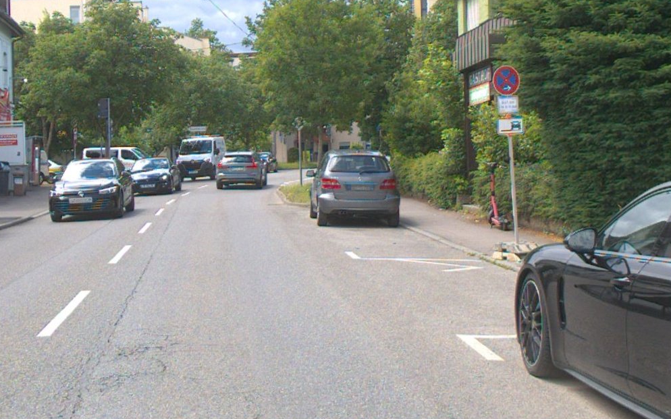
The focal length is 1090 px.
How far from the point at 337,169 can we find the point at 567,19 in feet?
25.9

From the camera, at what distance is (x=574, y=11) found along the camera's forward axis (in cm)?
1591

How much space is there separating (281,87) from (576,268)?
89.9 feet

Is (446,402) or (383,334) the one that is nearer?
(446,402)

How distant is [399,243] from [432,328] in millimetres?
8879

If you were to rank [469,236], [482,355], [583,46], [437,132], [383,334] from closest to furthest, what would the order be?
[482,355] < [383,334] < [583,46] < [469,236] < [437,132]

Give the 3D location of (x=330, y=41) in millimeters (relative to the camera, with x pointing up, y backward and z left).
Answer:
(5271, -35758, 170)

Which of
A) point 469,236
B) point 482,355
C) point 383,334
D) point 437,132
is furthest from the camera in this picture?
point 437,132

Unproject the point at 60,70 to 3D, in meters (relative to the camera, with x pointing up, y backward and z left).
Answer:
(6.83, -55.08, 14.18)

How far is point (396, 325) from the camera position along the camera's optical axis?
955cm

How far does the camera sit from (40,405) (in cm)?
653

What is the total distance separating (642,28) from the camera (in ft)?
46.9

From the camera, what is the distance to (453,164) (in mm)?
27746

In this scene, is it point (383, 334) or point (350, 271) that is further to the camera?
point (350, 271)

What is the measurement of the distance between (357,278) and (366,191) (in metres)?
10.2

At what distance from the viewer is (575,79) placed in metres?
16.2

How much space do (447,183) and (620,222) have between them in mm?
21191

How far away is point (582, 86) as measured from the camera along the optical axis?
15.9m

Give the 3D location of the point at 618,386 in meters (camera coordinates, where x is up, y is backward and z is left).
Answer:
(-0.97, -6.54, -1.62)

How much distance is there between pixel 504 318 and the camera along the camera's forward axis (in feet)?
33.0

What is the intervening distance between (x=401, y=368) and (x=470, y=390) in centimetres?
76

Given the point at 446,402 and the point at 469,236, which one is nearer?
the point at 446,402

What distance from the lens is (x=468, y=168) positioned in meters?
27.7
